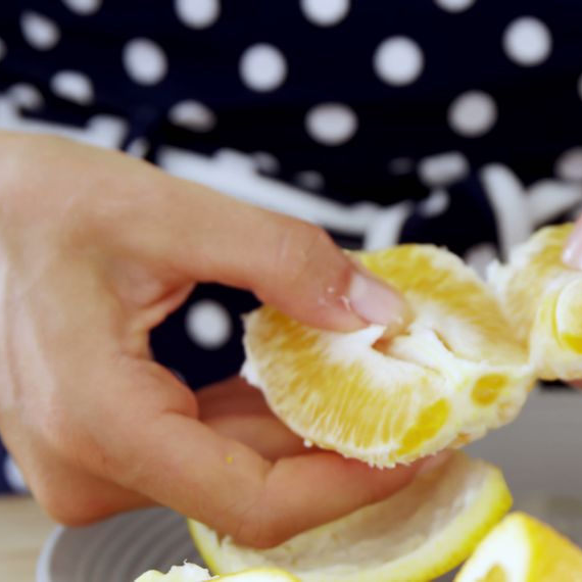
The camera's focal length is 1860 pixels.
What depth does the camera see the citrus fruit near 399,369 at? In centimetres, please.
43.3 centimetres

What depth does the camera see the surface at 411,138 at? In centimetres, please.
55.1 centimetres

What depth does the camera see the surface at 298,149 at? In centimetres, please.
54.6 centimetres

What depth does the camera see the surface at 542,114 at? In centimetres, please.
55.5 centimetres

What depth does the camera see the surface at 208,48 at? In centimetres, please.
53.6 centimetres

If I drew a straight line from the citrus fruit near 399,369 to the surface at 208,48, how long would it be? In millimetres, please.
149 millimetres

